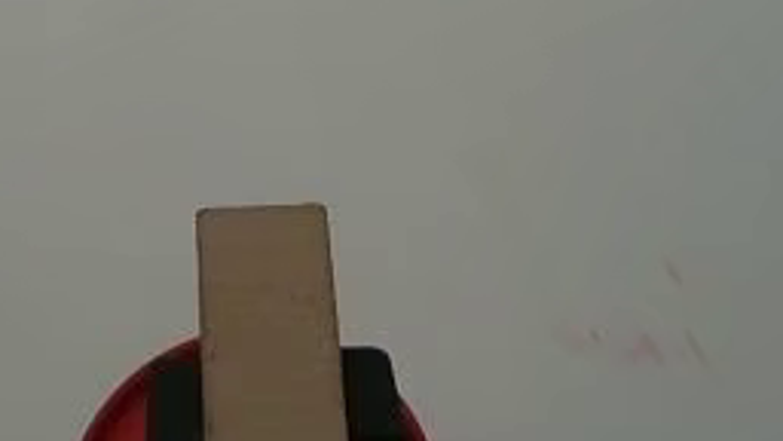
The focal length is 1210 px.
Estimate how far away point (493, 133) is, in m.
0.250
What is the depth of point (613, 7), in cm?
25.9
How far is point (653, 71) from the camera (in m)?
0.250
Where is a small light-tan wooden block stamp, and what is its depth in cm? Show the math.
Pixel: (273, 369)
Endpoints: (202, 404), (342, 396)
Apparent span = √((342 - 202)² + (404 - 396)²) = 140 px
True span ≈ 1.8 cm
Distance from the camera = focal length · true span / apparent span = 1210 · 1.8 / 140 = 15.6 cm
